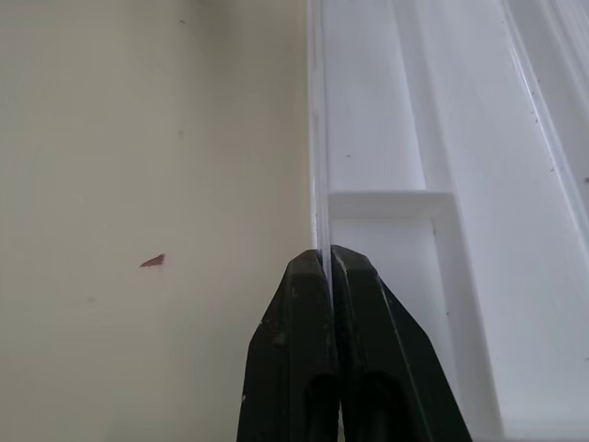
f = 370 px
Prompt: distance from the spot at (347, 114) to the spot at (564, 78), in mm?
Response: 82 millimeters

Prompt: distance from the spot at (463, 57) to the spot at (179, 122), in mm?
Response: 109 millimeters

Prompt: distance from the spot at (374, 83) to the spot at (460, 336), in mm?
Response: 89 millimeters

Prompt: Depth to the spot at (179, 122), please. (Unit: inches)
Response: 5.1 inches

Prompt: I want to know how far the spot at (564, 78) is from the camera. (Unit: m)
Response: 0.134 meters

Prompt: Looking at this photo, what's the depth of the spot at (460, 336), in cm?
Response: 10.1 centimeters

